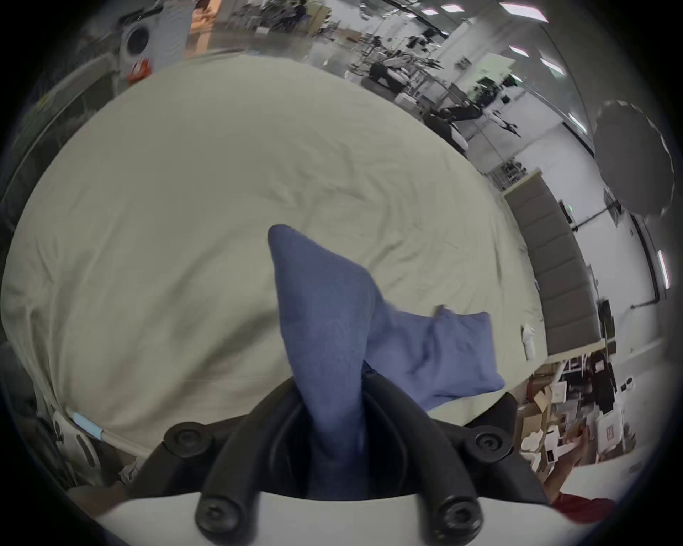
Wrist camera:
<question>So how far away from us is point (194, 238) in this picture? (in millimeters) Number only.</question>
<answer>196</answer>
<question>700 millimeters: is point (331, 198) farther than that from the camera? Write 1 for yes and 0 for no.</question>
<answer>0</answer>
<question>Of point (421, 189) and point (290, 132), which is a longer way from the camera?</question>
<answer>point (421, 189)</answer>
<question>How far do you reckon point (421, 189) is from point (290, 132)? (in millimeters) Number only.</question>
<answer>333</answer>
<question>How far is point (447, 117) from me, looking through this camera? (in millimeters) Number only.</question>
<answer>1785</answer>
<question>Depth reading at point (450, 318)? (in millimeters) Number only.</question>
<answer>316</answer>
